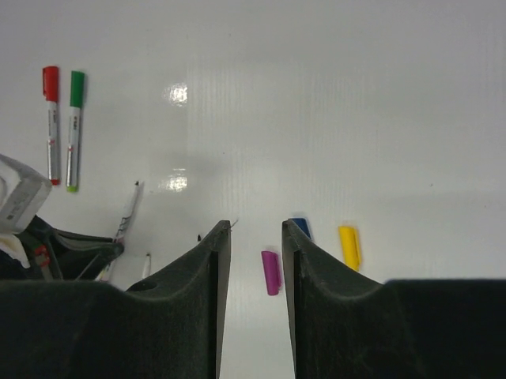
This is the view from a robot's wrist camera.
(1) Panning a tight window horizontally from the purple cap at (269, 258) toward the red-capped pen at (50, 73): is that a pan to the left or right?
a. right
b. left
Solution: b
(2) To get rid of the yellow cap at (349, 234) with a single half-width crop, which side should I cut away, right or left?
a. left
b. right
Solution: b
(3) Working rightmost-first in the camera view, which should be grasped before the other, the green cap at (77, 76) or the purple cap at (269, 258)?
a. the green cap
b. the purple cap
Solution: b
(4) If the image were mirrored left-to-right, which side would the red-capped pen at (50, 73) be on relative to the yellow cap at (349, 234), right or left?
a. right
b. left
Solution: a
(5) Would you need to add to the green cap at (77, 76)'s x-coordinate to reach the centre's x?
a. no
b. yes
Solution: b
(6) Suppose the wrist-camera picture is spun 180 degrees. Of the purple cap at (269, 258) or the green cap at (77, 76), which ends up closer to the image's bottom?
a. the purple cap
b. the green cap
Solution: b
